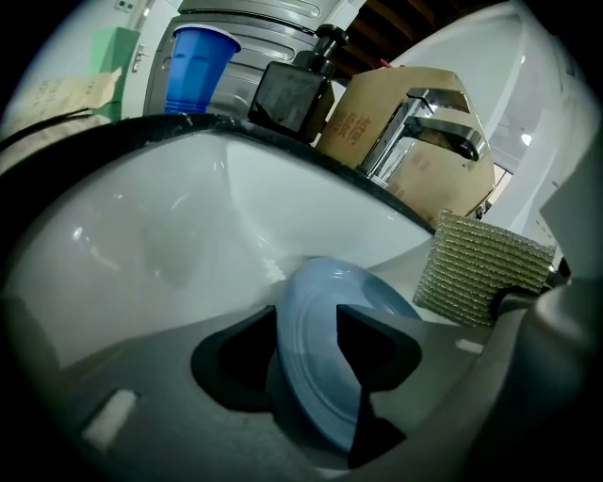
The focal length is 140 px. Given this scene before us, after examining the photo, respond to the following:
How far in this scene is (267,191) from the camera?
15.1 centimetres

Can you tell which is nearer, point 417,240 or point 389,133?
point 389,133

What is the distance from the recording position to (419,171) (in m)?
0.257

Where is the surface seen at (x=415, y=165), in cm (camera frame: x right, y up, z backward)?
(24.3, 15.9, -24.6)

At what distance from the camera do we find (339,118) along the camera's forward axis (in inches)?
17.24

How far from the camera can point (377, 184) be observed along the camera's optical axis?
0.163 meters

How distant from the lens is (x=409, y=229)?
0.222 metres

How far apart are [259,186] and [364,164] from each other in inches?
6.70

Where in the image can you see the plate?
(320, 307)

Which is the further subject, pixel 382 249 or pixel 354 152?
pixel 354 152

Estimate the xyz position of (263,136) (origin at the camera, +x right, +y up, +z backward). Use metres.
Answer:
(-0.037, 0.093, -0.111)

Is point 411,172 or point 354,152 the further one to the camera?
point 354,152

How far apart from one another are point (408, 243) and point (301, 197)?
23.2 centimetres

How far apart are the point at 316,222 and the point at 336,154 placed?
364 millimetres

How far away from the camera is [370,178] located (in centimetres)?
19.6

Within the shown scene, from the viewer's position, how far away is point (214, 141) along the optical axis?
99 millimetres

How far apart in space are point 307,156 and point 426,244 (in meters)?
0.306

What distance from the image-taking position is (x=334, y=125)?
0.473 meters
